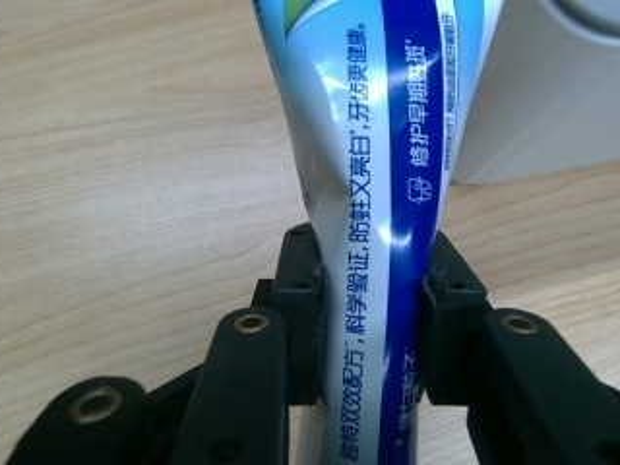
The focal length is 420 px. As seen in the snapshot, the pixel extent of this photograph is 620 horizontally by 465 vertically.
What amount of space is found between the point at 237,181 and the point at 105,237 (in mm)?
67

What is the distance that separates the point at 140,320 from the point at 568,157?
8.18 inches

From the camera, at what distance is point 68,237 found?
0.654 ft

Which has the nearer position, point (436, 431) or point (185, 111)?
point (436, 431)

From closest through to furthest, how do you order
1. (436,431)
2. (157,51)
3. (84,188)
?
(436,431) < (84,188) < (157,51)

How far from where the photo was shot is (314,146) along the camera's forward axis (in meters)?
0.075

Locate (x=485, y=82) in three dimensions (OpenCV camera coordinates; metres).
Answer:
(0.063, -0.054, 0.149)

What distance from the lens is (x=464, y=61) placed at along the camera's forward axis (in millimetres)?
73

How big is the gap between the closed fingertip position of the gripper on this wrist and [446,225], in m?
0.110

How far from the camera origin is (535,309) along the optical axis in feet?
0.651

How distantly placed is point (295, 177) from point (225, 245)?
0.157ft

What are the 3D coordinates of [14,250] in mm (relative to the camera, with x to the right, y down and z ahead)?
(-137, 9, 196)

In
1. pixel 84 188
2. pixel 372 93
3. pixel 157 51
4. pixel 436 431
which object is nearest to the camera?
pixel 372 93

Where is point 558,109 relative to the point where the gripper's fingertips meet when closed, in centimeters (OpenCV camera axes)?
(6.8, -4.7, 1.9)

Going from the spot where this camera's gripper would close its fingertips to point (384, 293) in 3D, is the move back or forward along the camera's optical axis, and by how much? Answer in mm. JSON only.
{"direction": "back", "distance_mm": 36}

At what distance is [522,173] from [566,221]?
0.129ft

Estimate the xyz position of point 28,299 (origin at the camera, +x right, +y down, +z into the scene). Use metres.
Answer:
(-0.127, 0.030, 0.191)

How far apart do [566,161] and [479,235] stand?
0.172ft

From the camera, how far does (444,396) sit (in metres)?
0.079

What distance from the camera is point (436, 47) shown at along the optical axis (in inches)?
2.81

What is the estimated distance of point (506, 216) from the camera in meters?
0.210

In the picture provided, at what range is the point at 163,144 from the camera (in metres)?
0.213

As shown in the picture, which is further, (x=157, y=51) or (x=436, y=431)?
(x=157, y=51)

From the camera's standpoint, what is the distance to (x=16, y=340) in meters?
0.186

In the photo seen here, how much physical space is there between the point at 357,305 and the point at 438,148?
3.2 centimetres

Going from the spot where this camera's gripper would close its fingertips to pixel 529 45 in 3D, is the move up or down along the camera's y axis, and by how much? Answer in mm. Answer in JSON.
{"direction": "up", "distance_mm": 62}

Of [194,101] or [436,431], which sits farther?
[194,101]
